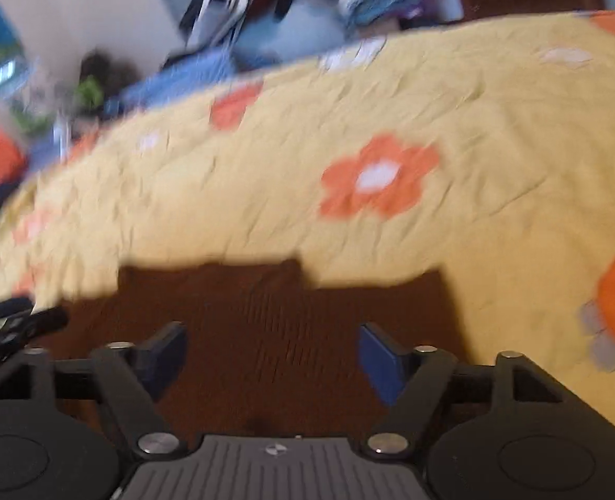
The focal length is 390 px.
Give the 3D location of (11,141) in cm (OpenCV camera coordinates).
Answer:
(-119.2, -44.1, 120.2)

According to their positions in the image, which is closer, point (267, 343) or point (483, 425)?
point (483, 425)

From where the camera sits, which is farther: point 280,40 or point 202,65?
point 280,40

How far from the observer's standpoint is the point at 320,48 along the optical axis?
1.59m

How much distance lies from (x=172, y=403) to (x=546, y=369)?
0.20m

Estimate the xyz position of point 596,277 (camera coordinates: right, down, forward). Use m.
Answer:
(0.150, 0.015, 0.160)

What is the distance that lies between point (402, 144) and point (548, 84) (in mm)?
163

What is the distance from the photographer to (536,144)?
9.57 inches

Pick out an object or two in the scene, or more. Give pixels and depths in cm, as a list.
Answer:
- yellow bedspread [463, 108]: 30.8 cm

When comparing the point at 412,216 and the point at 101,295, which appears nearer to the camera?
the point at 412,216

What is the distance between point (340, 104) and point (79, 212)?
0.38 metres

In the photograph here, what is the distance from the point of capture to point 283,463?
0.06 meters

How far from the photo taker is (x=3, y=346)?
0.576 feet

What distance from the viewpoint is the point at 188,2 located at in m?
2.02

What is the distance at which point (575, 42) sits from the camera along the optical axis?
1.063 feet

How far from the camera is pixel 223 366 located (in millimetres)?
209

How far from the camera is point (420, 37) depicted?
0.46 meters

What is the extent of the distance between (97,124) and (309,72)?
653mm
